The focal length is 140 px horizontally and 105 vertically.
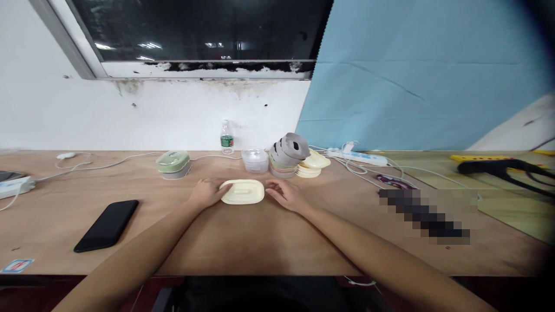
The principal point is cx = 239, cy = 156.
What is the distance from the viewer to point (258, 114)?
62.2cm

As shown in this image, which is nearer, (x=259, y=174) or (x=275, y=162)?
(x=275, y=162)

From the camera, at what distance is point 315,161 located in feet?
1.667

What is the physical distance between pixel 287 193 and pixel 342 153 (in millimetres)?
524

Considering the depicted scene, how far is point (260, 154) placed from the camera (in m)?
0.563

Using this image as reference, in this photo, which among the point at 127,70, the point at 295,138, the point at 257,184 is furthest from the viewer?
the point at 127,70

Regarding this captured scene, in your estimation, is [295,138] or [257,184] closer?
[257,184]

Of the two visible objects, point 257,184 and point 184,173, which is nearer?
point 257,184

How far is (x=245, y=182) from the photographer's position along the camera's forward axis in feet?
1.381

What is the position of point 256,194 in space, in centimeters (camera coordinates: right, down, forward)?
(5.0, 15.1, 40.9)

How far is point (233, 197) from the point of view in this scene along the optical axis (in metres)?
0.406

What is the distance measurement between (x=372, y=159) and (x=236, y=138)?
2.129ft

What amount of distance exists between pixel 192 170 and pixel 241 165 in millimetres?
214

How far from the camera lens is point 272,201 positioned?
16.28 inches

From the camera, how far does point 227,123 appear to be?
24.22 inches

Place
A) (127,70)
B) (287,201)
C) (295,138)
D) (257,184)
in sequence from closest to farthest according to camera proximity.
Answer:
(287,201), (257,184), (295,138), (127,70)

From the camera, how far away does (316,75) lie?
513 millimetres

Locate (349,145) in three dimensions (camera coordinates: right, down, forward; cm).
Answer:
(53.5, -7.2, 66.6)

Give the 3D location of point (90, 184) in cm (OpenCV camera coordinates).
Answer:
(-57.7, 14.5, 53.3)

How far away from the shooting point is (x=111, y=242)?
12.15 inches

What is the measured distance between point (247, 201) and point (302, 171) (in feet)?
0.864

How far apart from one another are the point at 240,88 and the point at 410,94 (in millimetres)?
679

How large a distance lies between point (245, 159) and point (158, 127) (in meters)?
0.473
